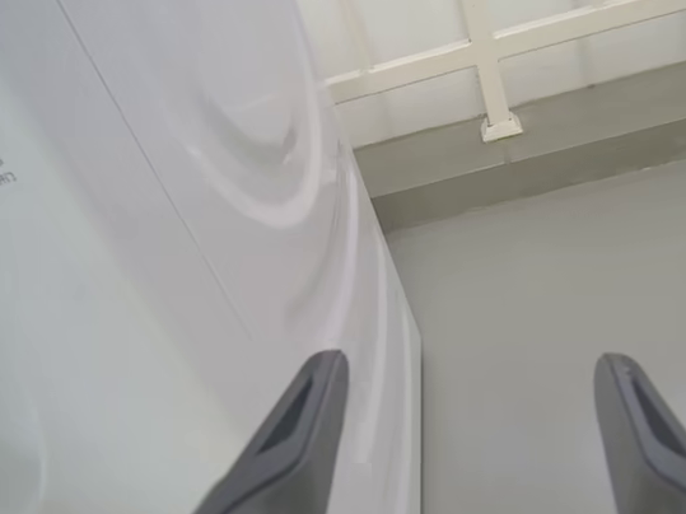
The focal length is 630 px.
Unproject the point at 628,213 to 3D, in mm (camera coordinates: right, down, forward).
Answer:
(393, -61, 819)

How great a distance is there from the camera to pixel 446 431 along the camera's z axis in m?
0.624

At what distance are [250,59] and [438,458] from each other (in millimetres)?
403

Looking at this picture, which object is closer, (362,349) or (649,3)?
(362,349)

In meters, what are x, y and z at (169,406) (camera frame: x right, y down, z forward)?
(-0.072, 0.064, 0.280)

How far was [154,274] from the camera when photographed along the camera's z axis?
25.6 cm

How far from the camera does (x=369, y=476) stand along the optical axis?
43.8cm

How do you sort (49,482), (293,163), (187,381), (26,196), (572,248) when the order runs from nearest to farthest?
1. (26,196)
2. (187,381)
3. (49,482)
4. (293,163)
5. (572,248)

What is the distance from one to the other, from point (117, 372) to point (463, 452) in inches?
16.10

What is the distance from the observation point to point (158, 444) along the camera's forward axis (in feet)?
0.962

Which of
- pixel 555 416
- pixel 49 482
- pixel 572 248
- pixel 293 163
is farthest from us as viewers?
pixel 572 248

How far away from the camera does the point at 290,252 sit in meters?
0.398

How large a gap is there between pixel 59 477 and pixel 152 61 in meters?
0.195

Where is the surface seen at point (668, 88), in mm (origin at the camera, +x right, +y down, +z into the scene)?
(522, -274, 941)

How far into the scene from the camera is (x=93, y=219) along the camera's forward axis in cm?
23.6

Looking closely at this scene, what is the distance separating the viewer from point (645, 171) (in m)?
0.887

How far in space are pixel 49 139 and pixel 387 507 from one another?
35.4 cm

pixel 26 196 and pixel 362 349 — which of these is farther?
pixel 362 349

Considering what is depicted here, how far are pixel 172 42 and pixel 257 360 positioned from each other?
157mm

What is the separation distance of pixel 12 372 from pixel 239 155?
0.497 ft

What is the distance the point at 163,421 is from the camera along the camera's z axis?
0.285m

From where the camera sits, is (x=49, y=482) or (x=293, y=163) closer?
(x=49, y=482)

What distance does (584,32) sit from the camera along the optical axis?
897 millimetres
